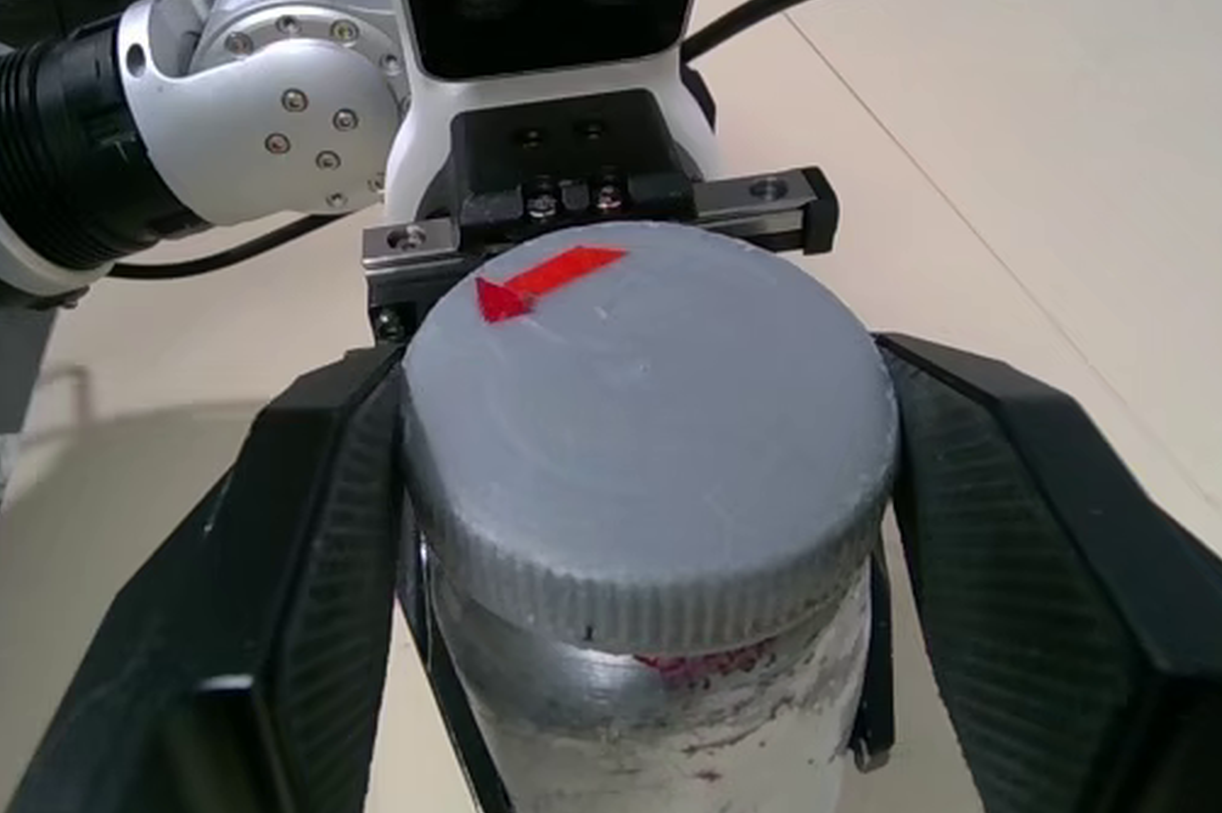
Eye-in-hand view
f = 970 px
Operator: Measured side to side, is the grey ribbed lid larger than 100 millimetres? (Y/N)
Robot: N
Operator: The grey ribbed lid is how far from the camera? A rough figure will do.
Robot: 84 millimetres
